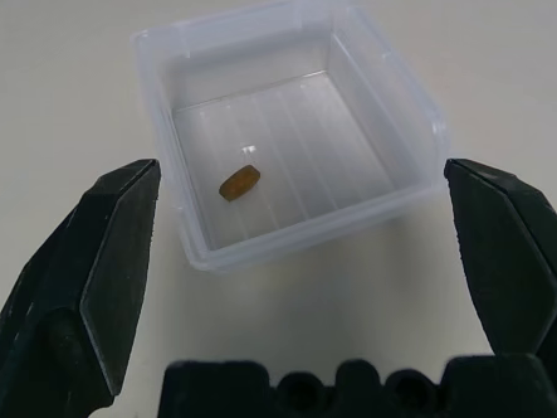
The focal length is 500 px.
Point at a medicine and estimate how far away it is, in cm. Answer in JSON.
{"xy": [243, 179], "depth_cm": 20.8}
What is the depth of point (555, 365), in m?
0.081
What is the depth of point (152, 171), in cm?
11.8
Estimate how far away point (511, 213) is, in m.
0.094
